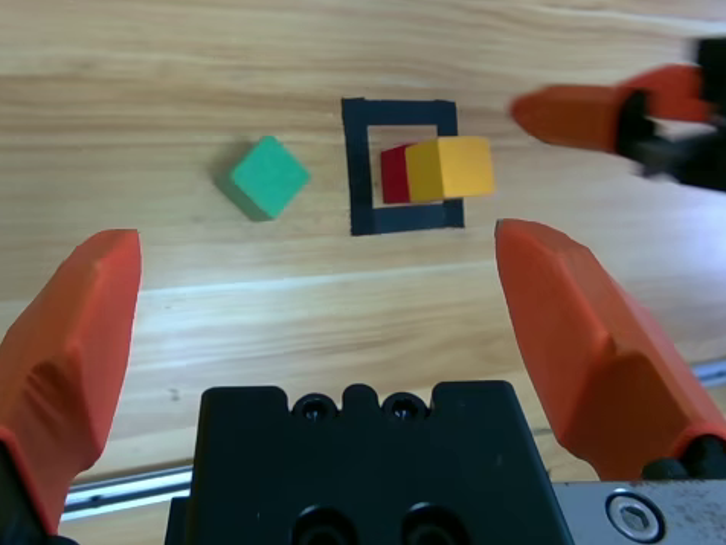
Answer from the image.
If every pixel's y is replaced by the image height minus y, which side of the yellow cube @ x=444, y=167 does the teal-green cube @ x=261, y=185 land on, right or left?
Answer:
left
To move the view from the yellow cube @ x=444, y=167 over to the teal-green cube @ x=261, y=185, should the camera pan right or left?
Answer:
left
